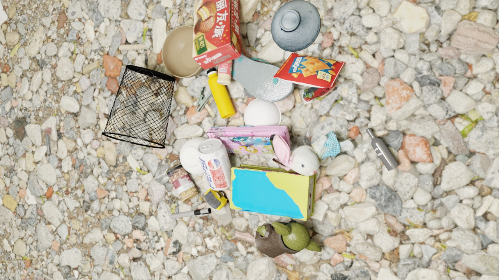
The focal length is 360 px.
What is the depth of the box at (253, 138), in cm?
97.5
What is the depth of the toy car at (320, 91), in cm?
91.7
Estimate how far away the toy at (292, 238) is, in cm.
92.3
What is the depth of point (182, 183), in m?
1.046
